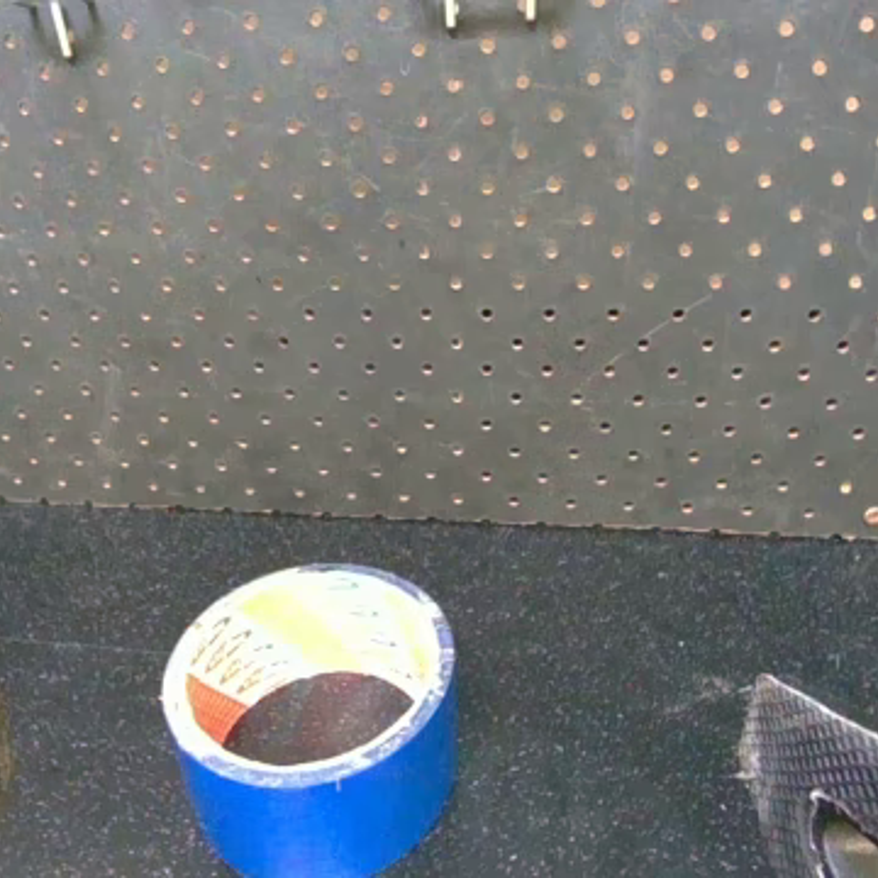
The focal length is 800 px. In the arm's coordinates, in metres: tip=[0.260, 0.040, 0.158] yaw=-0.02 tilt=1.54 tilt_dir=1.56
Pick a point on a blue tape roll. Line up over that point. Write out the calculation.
Blue tape roll: at (318, 818)
Where the gripper would land: below the image
Offset right in the image ≈ -0.026 m
Offset up in the image ≈ 0.065 m
Image right, in the arm's axes = (cos(yaw), sin(yaw)) = (cos(-0.02), sin(-0.02)) = (1.000, -0.020)
Image up, in the arm's axes = (-sin(yaw), cos(yaw)) = (0.020, 1.000)
Move = offset right × image right + offset up × image up = -0.026 × (1.000, -0.020) + 0.065 × (0.020, 1.000) = (-0.025, 0.066) m
Goal = tip + move = (0.260, 0.040) + (-0.025, 0.066) = (0.235, 0.106) m
Length of the move = √((-0.025)² + 0.066²) = 0.071 m
Lined up already (within 0.02 m)? 0.071 ≥ 0.02, so no
